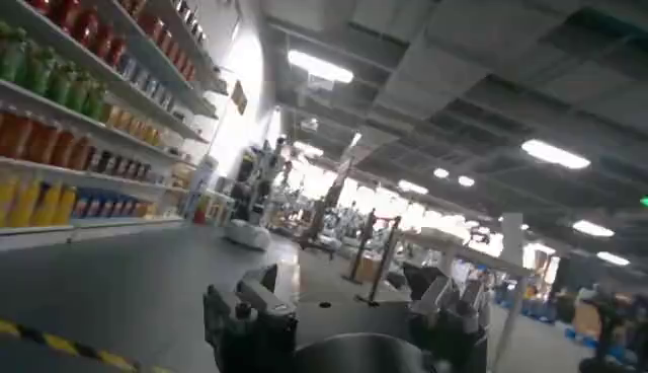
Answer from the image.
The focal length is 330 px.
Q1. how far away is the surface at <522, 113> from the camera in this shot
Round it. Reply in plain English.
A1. That's 4.3 metres.

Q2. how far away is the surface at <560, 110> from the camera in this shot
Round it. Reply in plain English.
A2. That's 4.3 metres.

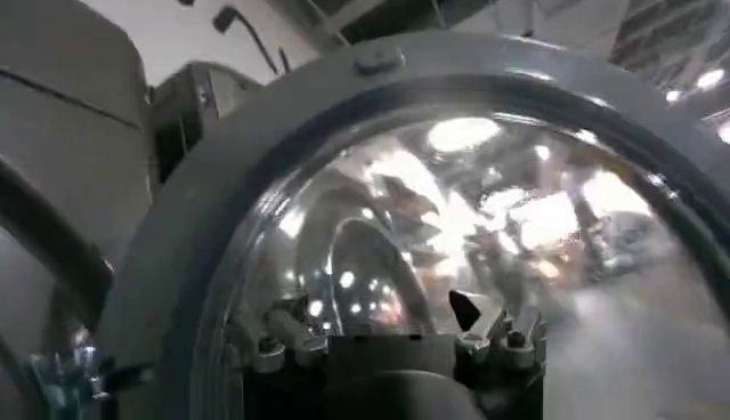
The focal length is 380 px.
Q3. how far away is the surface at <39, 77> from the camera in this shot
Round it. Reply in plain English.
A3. That's 0.3 metres.

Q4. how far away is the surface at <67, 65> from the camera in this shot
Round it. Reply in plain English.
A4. That's 0.4 metres.

